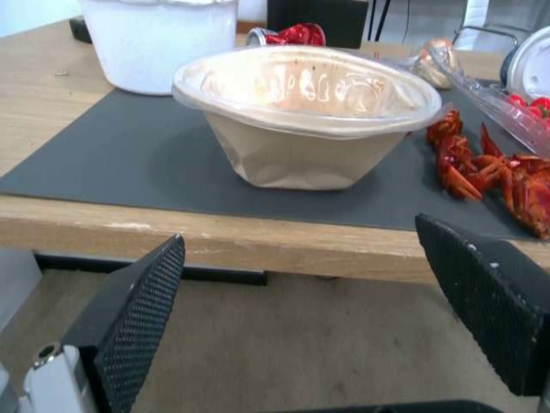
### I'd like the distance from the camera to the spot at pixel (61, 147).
0.273 meters

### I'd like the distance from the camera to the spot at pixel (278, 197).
0.241 meters

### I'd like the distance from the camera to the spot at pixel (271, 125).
0.170 meters

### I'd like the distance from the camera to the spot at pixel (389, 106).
0.247 meters

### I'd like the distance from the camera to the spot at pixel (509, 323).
0.072 meters

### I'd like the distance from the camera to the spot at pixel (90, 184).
0.236 meters

